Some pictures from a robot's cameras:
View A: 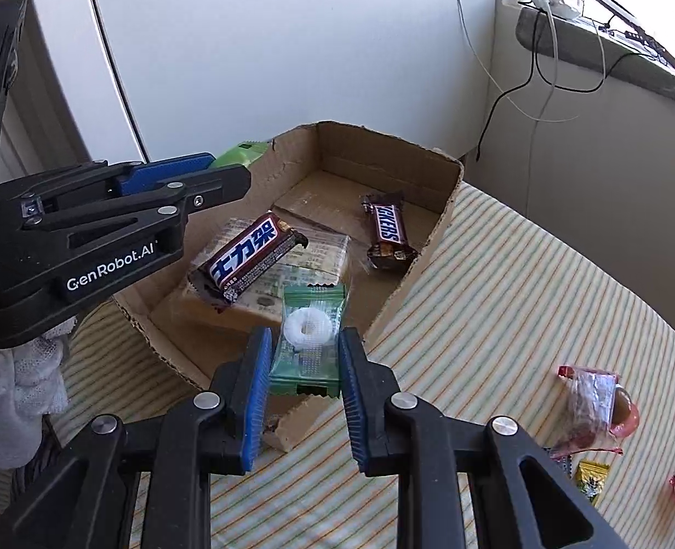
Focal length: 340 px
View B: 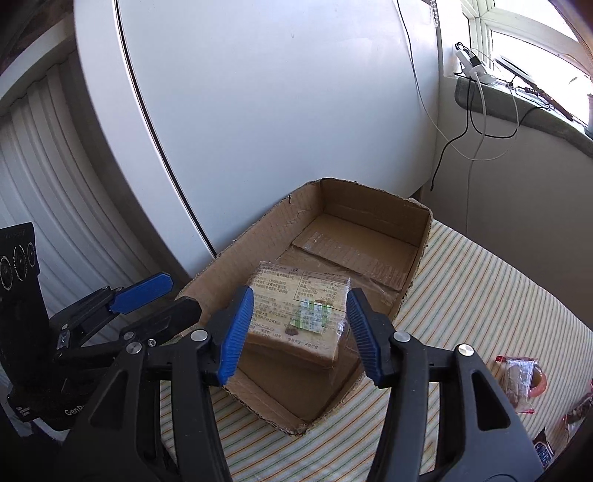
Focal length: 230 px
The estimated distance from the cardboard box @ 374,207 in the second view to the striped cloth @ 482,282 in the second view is 17.5 cm.
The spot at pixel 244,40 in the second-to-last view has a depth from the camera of 21.9 cm.
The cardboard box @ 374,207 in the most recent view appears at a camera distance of 28.2 cm.
